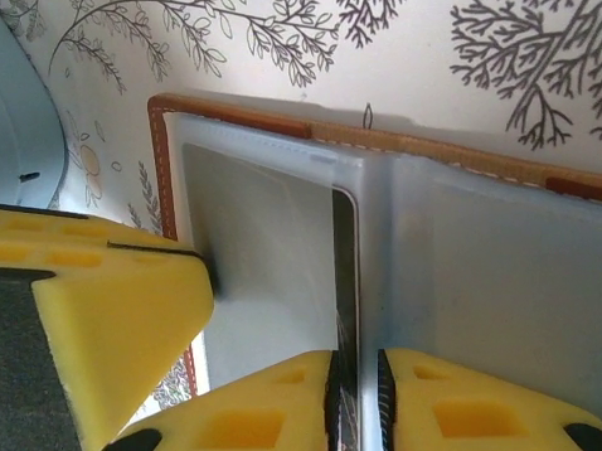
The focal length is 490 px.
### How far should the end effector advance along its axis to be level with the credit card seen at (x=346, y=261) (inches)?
0.3 inches.

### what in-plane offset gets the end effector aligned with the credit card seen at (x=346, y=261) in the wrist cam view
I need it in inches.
0.1 inches to the left / 0.8 inches up.

